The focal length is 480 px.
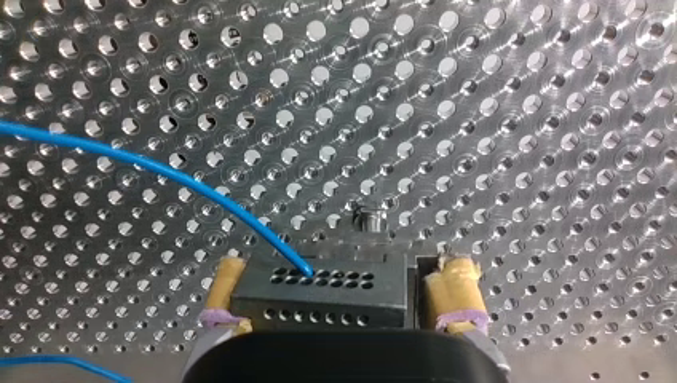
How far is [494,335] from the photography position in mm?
300

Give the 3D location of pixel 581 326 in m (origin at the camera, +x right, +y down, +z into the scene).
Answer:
(0.146, 0.074, 0.293)

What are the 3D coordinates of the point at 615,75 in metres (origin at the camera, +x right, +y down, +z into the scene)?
(0.129, -0.061, 0.226)

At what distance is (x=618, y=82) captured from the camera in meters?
0.227

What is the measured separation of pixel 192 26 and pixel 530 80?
16.0 cm

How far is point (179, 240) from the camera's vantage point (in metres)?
0.278

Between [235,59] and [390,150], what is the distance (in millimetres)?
88

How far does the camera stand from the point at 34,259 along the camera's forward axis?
28.8cm

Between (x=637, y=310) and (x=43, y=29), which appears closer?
(x=43, y=29)

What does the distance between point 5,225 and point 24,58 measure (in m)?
0.103

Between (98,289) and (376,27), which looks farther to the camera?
(98,289)

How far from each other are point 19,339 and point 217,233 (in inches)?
6.57

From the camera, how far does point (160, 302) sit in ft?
0.979

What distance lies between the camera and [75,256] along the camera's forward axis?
0.289 m

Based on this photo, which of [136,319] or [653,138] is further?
[136,319]

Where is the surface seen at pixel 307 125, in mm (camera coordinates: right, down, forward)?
(-17, -40, 242)

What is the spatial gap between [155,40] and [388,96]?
0.113m

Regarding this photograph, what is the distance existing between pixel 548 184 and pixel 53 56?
255 millimetres

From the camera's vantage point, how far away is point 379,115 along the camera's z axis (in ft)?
0.783

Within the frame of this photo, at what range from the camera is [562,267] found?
0.275 meters

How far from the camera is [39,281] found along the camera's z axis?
29.6 centimetres
